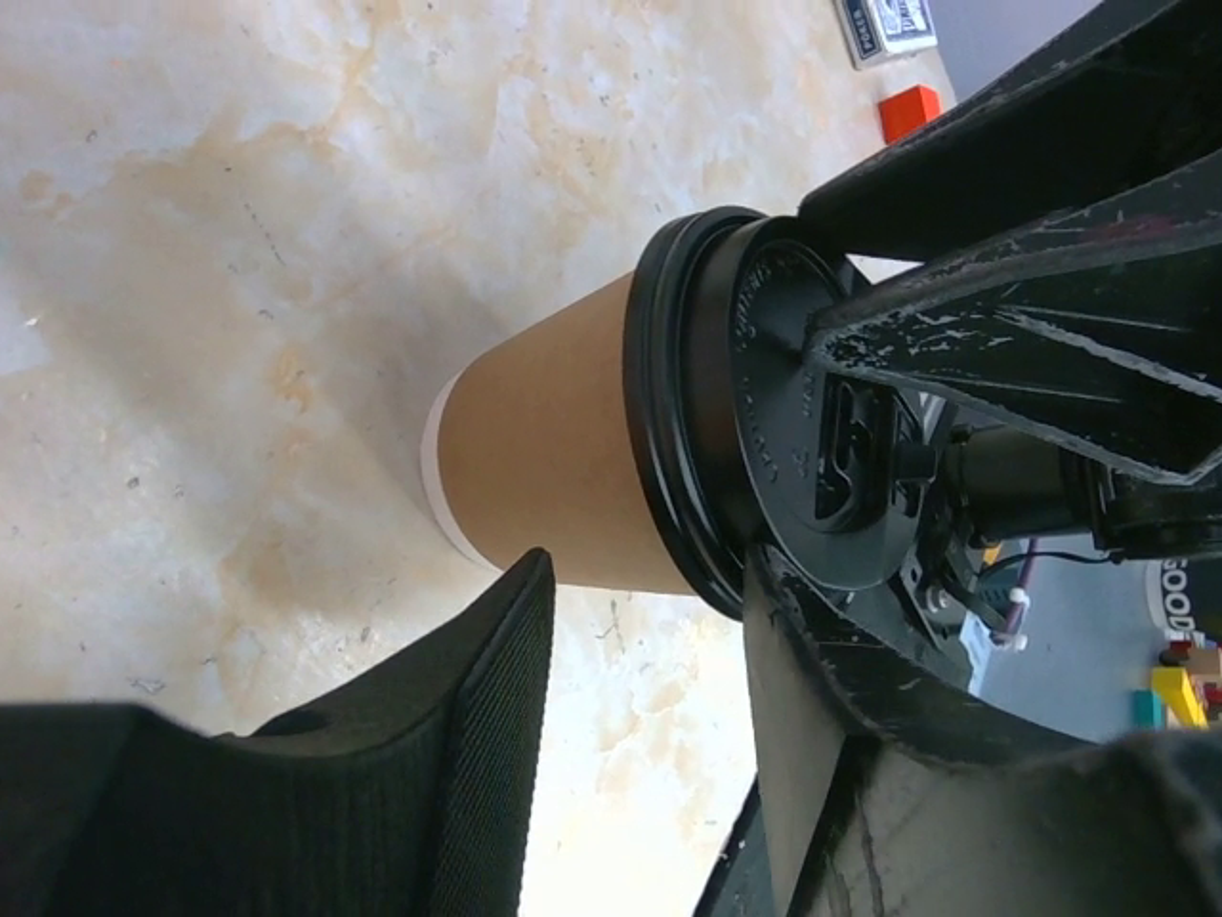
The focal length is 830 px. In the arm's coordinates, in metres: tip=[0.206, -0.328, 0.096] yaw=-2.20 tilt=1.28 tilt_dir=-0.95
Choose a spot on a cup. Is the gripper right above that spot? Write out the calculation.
Cup: pixel (560, 440)
Spot straight below the gripper: (647, 565)
Gap right in the image ≈ -0.007 m
Gap up in the image ≈ 0.026 m
Image right, in the arm's axes = (cos(yaw), sin(yaw)) = (cos(-2.20), sin(-2.20)) = (-0.589, -0.808)
Image up, in the arm's axes = (-sin(yaw), cos(yaw)) = (0.808, -0.589)
Move = gap right × image right + gap up × image up = -0.007 × (-0.589, -0.808) + 0.026 × (0.808, -0.589) = (0.025, -0.010) m
New position = tip + move = (0.206, -0.328) + (0.025, -0.010) = (0.231, -0.338) m
Length of the move = √(0.025² + (-0.010)²) = 0.027 m
Lined up (within 0.02 m)? 0.027 ≥ 0.02, so no
